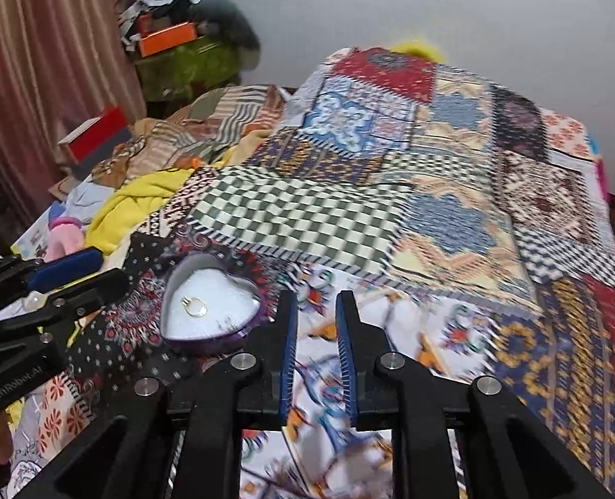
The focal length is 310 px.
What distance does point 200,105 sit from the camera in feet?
3.459

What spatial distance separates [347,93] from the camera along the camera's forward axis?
1.966 feet

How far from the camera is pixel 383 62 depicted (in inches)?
25.36

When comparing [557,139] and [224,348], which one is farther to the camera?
[557,139]

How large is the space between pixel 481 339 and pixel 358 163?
1.259 ft

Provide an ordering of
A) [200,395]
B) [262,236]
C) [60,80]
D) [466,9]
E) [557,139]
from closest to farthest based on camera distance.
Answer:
[200,395] → [262,236] → [557,139] → [466,9] → [60,80]

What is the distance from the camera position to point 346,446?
213 mm

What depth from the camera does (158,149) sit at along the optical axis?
31.28 inches

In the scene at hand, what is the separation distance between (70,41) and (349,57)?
1.564 m

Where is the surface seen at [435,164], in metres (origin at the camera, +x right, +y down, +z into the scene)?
(0.218, -0.143, 0.491)

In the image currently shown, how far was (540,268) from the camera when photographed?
313mm

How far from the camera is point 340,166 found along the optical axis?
536 millimetres

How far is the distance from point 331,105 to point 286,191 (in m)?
0.295

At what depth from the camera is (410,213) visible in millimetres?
350

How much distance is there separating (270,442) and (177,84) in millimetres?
1619

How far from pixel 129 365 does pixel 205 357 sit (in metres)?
0.080

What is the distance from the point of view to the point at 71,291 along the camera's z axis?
0.440 feet

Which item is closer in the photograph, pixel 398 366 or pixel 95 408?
pixel 398 366

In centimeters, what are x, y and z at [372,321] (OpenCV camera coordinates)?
(5.6, 6.3, 26.6)

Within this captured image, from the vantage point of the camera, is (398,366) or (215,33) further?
(215,33)

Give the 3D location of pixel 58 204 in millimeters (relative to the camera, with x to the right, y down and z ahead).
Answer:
(-785, -123, 751)

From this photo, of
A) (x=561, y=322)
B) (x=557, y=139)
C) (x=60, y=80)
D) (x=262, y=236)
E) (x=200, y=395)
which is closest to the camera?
(x=200, y=395)

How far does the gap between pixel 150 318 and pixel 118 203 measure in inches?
12.17
